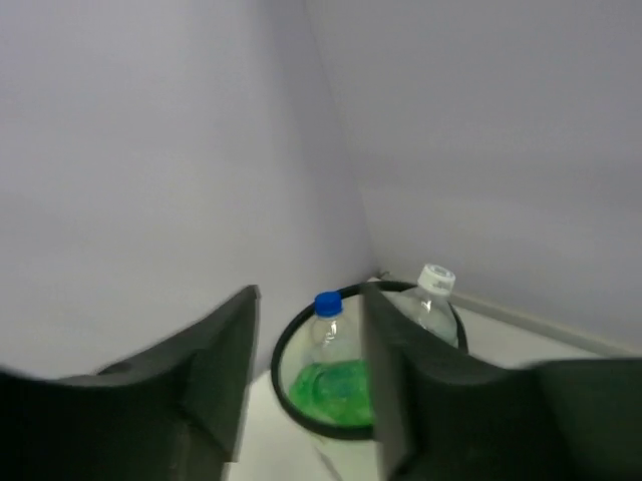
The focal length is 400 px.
Query: Determine whether pixel (370, 44) or pixel (467, 49) is closer to the camera. Answer in a sentence.
Result: Pixel (467, 49) sits closer.
Query: Tell me if pixel (617, 81) is farther away than pixel (610, 196).
Result: Nope
Query: Looking at this photo, is pixel (300, 90) farther from the camera than pixel (67, 115)?
Result: Yep
Query: How far back from the lens is pixel (422, 218)? Tell me briefly.
Result: Estimated at 29.7 in.
Query: distance from pixel (467, 49) to pixel (300, 90)? Tell me briefly.
Result: 11.4 in or so.
